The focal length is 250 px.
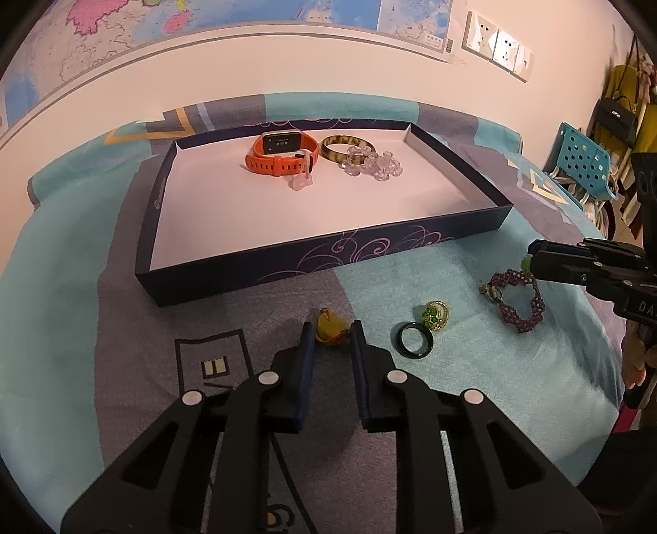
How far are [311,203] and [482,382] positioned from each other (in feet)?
0.58

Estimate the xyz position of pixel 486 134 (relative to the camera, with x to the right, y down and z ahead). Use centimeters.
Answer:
(34.6, -28.9, 42.5)

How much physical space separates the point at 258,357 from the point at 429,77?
1.558 feet

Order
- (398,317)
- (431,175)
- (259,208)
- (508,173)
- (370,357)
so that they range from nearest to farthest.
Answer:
(370,357) → (398,317) → (259,208) → (431,175) → (508,173)

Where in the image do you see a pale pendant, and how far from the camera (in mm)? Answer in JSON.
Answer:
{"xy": [302, 183], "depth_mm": 208}

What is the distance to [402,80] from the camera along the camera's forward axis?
322 mm

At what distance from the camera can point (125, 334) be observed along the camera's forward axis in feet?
0.36

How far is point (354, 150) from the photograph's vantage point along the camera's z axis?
9.00 inches

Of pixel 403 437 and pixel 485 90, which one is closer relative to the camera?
pixel 403 437

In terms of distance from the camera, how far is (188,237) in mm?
159

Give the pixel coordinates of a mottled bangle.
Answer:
(347, 149)

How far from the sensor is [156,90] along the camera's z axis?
21.4 centimetres

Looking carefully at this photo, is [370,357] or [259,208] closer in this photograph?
[370,357]

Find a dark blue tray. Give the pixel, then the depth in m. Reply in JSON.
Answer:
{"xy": [230, 273], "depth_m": 0.127}

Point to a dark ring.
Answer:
[416, 340]

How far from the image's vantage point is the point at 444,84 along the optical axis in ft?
1.11

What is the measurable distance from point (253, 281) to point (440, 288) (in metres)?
0.12

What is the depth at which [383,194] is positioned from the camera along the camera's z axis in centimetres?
21.7

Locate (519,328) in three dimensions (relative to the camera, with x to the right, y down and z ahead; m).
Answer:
(0.133, 0.045, 0.137)

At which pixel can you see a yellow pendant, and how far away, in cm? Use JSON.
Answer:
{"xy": [331, 334], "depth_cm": 12.3}

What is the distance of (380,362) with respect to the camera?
0.294 ft

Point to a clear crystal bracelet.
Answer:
[374, 164]

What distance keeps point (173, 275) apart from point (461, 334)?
0.552ft
